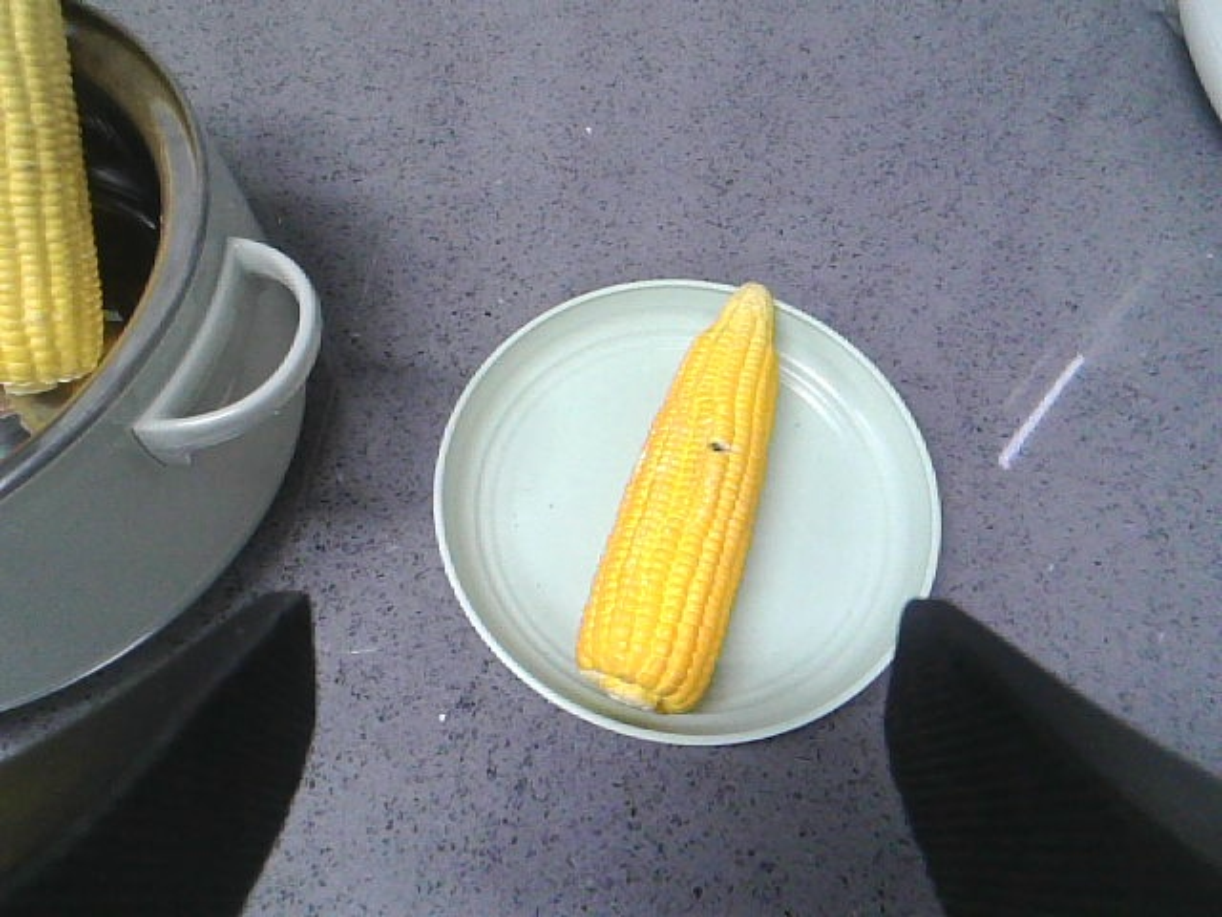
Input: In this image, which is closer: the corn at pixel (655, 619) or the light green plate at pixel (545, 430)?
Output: corn
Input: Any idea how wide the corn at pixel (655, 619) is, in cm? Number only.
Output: 4.7
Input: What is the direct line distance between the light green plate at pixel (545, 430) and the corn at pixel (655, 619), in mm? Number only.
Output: 108
